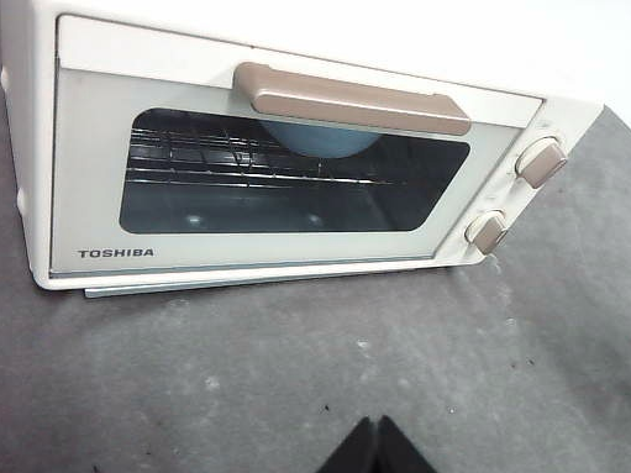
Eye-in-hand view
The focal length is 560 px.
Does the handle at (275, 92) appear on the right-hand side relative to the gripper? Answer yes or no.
no
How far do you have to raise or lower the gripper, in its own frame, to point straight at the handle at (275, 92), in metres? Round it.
up by 0.07 metres
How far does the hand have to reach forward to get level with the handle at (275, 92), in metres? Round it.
0.17 metres
